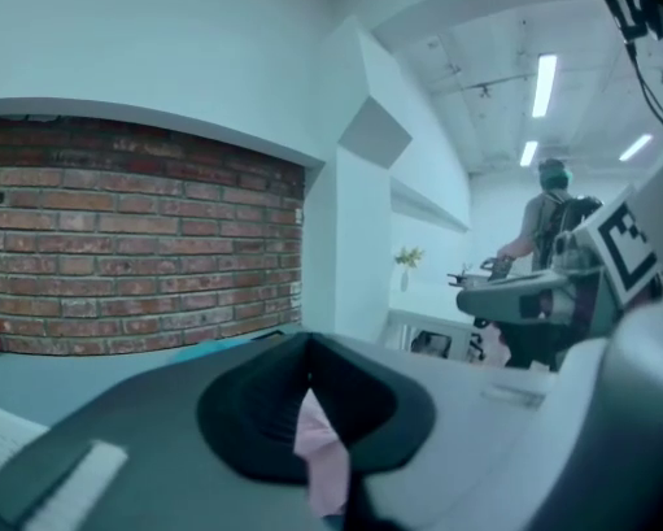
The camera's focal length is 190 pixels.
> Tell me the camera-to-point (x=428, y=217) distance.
213.7 cm
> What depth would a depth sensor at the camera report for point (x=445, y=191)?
206.7 cm
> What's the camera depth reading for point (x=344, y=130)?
62.8 cm
